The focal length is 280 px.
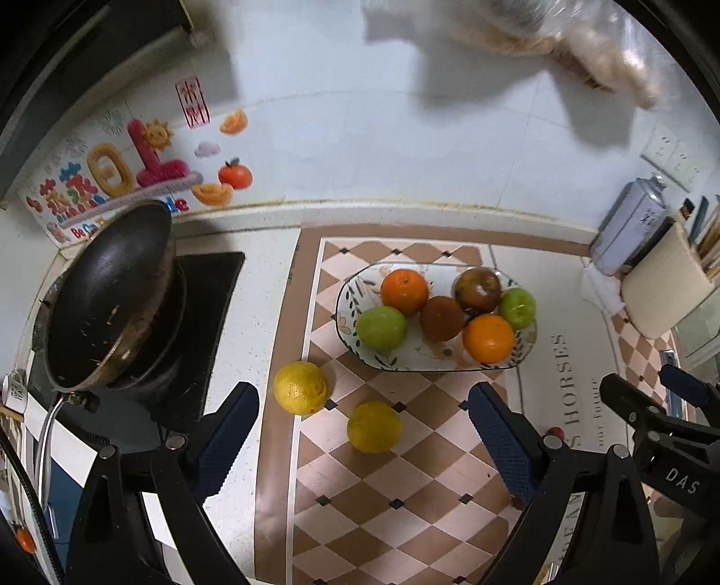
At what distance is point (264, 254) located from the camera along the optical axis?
1.450 feet

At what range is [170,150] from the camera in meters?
0.320

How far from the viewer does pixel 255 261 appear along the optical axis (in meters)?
0.435

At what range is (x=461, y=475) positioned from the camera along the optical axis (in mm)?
267

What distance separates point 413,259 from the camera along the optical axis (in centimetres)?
42.6

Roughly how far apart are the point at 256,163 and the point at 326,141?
11.8 centimetres

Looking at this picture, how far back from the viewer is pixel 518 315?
309 millimetres

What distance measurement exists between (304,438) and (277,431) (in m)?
0.035

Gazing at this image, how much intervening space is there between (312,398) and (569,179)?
522mm

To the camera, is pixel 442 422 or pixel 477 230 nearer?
pixel 442 422

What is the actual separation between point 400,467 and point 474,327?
187 mm

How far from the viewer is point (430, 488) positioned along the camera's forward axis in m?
0.262

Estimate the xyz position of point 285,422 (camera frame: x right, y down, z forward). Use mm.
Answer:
(-93, 144, 307)

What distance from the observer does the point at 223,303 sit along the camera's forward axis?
1.280 ft

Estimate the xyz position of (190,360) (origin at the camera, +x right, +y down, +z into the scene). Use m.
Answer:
(-0.250, 0.080, 0.342)

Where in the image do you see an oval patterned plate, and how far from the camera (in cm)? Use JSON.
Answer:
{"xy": [349, 311], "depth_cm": 36.3}

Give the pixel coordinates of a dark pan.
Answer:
[108, 297]

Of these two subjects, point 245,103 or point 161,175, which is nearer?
point 245,103

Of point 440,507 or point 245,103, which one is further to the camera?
point 245,103
